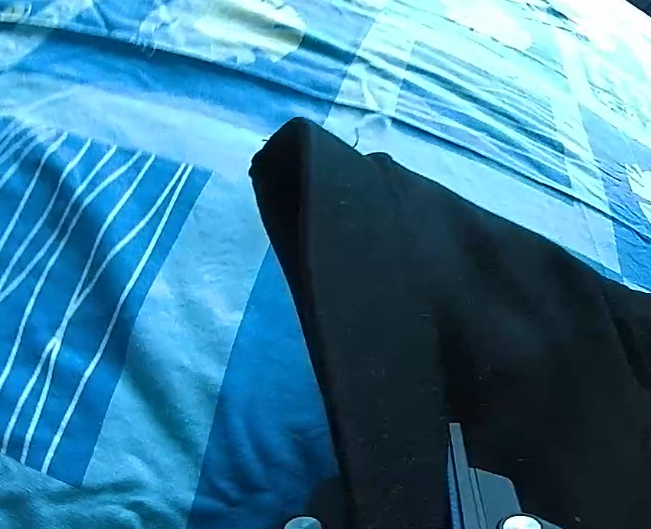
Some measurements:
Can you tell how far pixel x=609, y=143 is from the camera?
Approx. 39.5 centimeters.
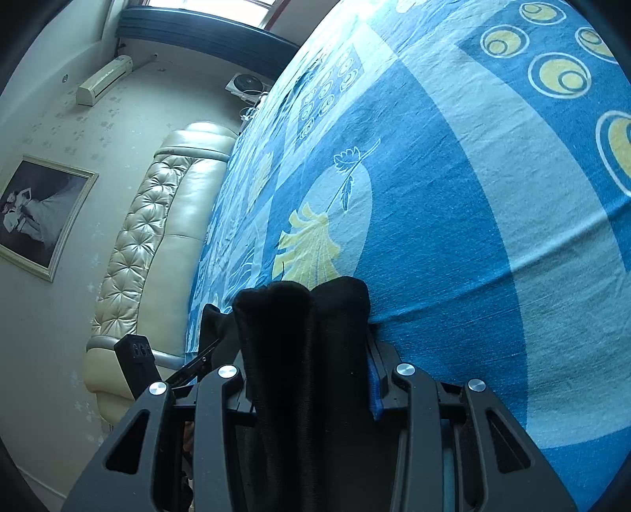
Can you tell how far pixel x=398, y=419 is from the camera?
Approx. 6.1 centimeters.
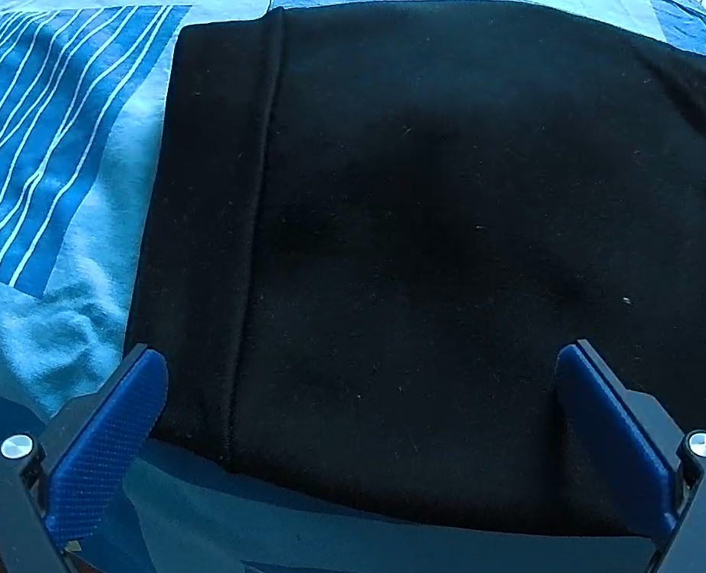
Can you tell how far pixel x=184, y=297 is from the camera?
Approx. 12.8 centimeters.
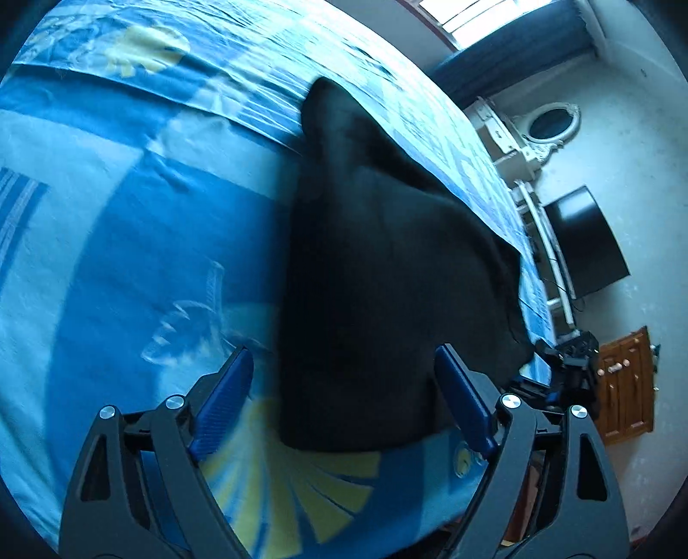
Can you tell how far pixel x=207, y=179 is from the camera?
Approx. 12.7 centimeters.
